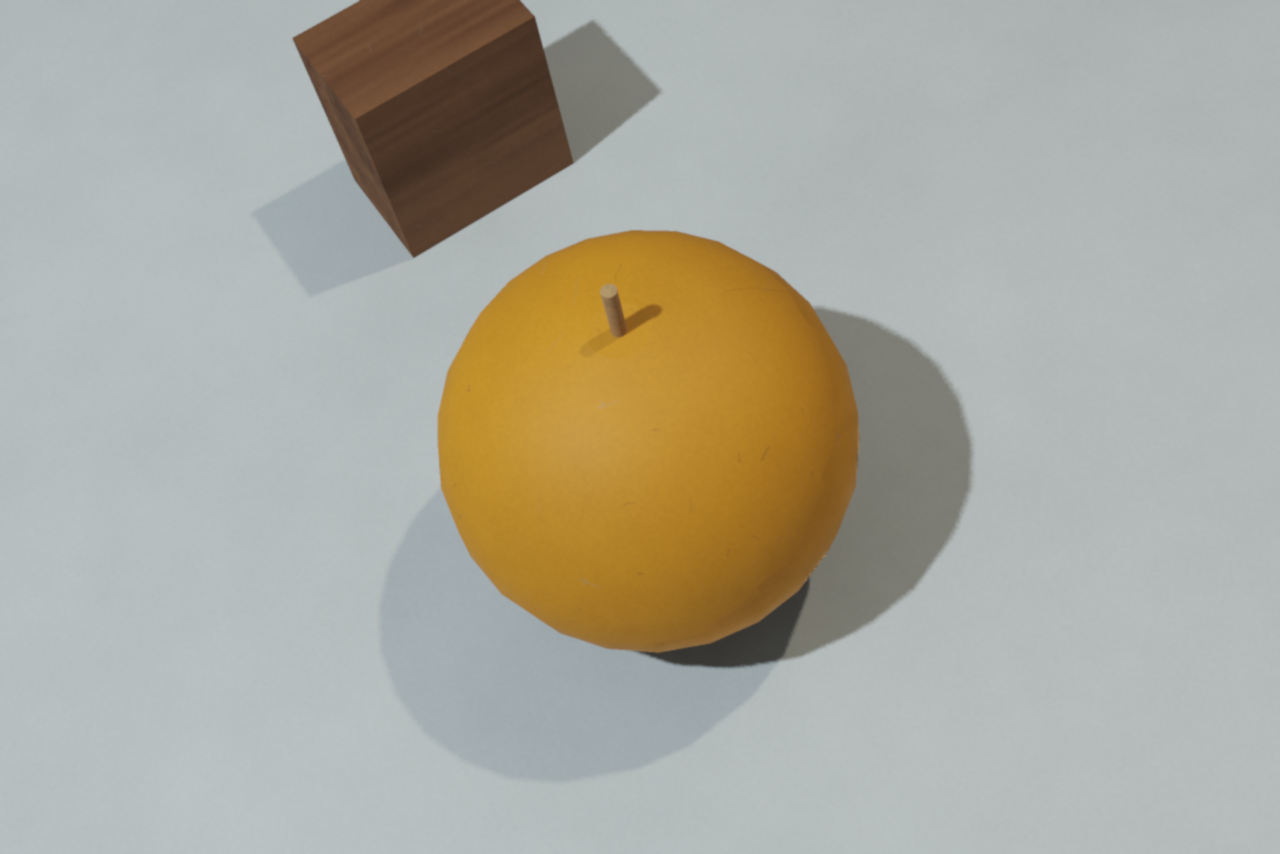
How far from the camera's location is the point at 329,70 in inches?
12.51

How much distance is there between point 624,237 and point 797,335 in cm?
3.3

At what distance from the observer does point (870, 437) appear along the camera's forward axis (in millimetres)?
309

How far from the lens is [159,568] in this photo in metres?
0.316

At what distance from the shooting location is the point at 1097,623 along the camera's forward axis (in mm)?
284

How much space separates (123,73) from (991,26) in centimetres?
19.7

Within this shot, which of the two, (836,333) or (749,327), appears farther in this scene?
(836,333)

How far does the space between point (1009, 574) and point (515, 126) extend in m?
0.132

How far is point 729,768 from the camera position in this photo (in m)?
0.280

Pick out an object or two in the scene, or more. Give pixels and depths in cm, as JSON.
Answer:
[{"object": "block", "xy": [437, 108], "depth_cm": 32.0}]

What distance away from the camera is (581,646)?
295 millimetres

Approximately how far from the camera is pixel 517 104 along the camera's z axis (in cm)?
33.2

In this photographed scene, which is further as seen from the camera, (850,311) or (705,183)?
(705,183)

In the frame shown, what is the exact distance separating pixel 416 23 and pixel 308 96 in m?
0.063

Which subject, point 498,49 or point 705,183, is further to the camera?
point 705,183

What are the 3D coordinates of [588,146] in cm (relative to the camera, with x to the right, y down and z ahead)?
(-1.1, -6.0, 35.6)

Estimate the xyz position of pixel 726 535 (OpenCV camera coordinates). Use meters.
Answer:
(0.013, 0.016, 0.248)

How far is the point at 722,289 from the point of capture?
0.841 ft
